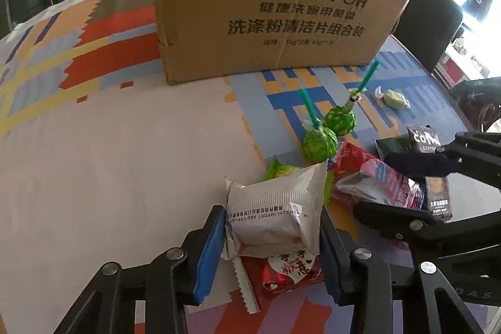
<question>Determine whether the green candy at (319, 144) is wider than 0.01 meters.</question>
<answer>yes</answer>
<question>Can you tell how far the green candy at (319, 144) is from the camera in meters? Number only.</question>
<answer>0.153</answer>
